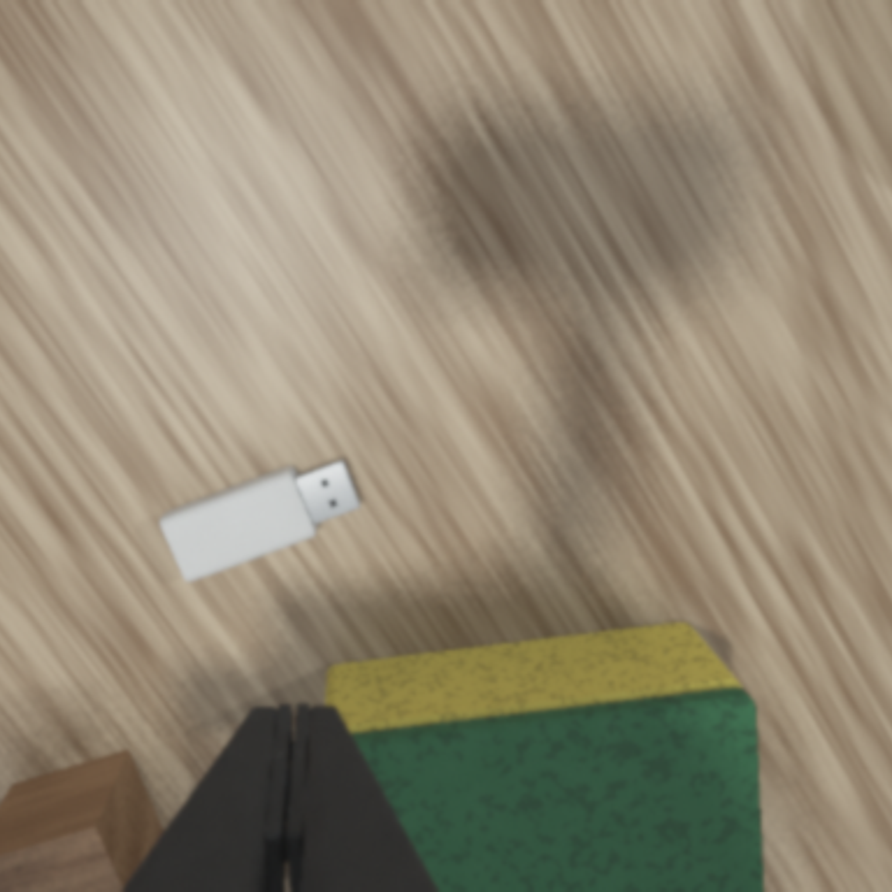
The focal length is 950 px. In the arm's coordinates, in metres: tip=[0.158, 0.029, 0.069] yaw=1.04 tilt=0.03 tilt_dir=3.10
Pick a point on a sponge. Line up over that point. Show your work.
Sponge: pixel (567, 763)
Spot straight below the gripper: (310, 600)
Offset right in the picture ≈ 0.055 m
Offset up in the picture ≈ -0.021 m
Picture right, in the arm's axes = (cos(yaw), sin(yaw)) = (cos(1.04), sin(1.04)) = (0.506, 0.862)
Picture up, in the arm's axes = (-sin(yaw), cos(yaw)) = (-0.862, 0.506)
Move = offset right × picture right + offset up × picture up = 0.055 × (0.506, 0.862) + (-0.021) × (-0.862, 0.506) = (0.046, 0.037) m
Target = tip + move = (0.158, 0.029) + (0.046, 0.037) = (0.204, 0.066) m
Length of the move = √(0.046² + 0.037²) = 0.059 m
Lined up already (within 0.02 m)? 0.059 ≥ 0.02, so no
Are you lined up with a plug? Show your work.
Plug: pixel (256, 516)
Spot straight below the gripper: (310, 600)
Offset right in the picture ≈ -0.012 m
Offset up in the picture ≈ 0.024 m
Picture right, in the arm's axes = (cos(yaw), sin(yaw)) = (cos(1.04), sin(1.04)) = (0.506, 0.862)
Picture up, in the arm's axes = (-sin(yaw), cos(yaw)) = (-0.862, 0.506)
Move = offset right × picture right + offset up × picture up = -0.012 × (0.506, 0.862) + 0.024 × (-0.862, 0.506) = (-0.027, 0.002) m
Target = tip + move = (0.158, 0.029) + (-0.027, 0.002) = (0.131, 0.031) m
Length of the move = √((-0.027)² + 0.002²) = 0.027 m
Lined up (within 0.02 m)? 0.027 ≥ 0.02, so no
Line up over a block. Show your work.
Block: pixel (68, 830)
Spot straight below the gripper: (310, 600)
Offset right in the picture ≈ -0.055 m
Offset up in the picture ≈ -0.043 m
Picture right, in the arm's axes = (cos(yaw), sin(yaw)) = (cos(1.04), sin(1.04)) = (0.506, 0.862)
Picture up, in the arm's axes = (-sin(yaw), cos(yaw)) = (-0.862, 0.506)
Move = offset right × picture right + offset up × picture up = -0.055 × (0.506, 0.862) + (-0.043) × (-0.862, 0.506) = (0.009, -0.069) m
Target = tip + move = (0.158, 0.029) + (0.009, -0.069) = (0.167, -0.040) m
Length of the move = √(0.009² + (-0.069)²) = 0.070 m
Lined up already (within 0.02 m)? 0.070 ≥ 0.02, so no
